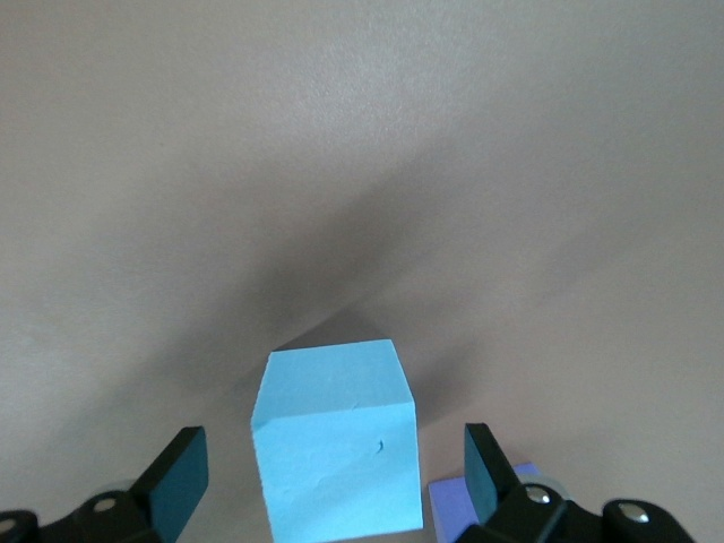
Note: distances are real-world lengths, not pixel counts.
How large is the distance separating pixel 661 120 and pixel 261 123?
0.179m

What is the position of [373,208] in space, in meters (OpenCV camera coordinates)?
(0.004, -0.029, 0.199)

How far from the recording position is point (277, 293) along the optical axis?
20.7 cm

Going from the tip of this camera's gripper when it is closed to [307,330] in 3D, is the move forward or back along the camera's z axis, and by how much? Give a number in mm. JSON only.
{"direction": "forward", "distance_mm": 49}

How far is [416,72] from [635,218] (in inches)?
4.93

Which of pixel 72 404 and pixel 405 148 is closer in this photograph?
pixel 405 148

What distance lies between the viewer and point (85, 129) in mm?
182

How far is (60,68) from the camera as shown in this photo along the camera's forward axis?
175mm

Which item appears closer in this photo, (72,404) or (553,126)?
(553,126)

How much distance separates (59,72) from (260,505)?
0.748ft

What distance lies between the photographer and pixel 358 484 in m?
0.161

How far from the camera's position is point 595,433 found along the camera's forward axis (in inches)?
9.48

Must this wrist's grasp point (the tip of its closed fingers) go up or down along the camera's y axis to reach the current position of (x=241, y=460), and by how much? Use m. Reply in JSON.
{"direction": "down", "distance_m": 0.039}

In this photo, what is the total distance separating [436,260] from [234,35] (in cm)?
12.9

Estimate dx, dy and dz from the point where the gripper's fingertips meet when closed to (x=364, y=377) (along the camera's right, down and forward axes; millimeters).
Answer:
(11, -18, 13)

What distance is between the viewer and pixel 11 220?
19.0 cm

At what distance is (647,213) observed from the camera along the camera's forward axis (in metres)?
0.208

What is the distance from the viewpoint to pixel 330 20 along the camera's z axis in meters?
0.177

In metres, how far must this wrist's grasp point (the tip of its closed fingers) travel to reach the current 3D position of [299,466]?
0.018

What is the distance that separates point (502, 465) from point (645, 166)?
6.35 inches

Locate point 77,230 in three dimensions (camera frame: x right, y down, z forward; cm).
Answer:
(-12.8, -1.9, 19.3)

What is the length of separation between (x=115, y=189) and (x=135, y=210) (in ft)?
0.039

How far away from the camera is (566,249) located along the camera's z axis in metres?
0.211

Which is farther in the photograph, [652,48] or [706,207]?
[706,207]

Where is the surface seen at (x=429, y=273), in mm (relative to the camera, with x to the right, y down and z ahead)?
(31, 0, 209)
